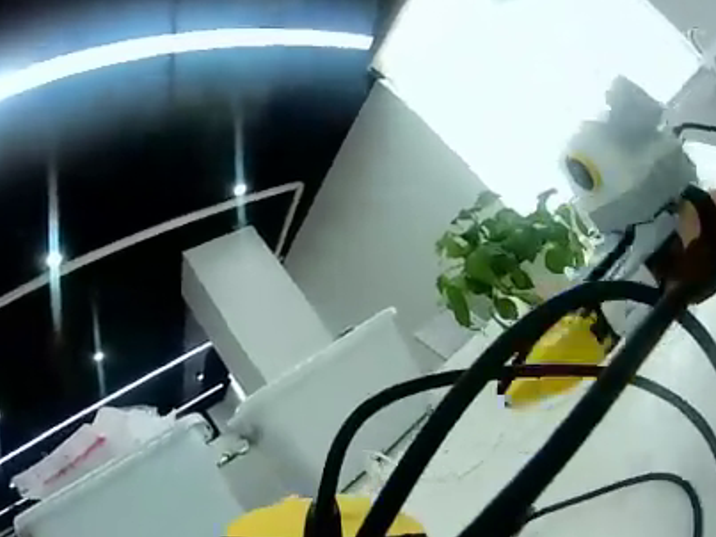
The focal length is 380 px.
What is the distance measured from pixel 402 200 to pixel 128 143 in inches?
86.42

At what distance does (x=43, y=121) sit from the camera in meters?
1.47

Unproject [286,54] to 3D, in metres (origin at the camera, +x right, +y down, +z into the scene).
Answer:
(-0.471, -1.572, 2.365)

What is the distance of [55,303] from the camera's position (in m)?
2.57

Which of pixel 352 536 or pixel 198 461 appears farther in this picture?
pixel 198 461

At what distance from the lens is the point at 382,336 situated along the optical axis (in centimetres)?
79.5

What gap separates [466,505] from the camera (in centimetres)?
29.2

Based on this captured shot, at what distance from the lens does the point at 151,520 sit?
0.45 meters

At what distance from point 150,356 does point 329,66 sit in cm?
410.7

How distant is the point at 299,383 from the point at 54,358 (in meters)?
3.98

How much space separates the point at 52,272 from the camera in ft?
6.93

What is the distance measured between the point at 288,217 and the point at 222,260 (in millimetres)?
1210

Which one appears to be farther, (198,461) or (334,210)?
(334,210)

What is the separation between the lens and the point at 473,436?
45.7 cm

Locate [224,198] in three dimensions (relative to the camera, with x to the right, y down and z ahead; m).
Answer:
(-1.182, -0.655, 3.183)

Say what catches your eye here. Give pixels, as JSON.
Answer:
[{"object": "looped data cable", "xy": [580, 418]}]

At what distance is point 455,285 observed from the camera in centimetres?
90.9

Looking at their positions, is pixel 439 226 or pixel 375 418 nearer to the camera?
pixel 375 418
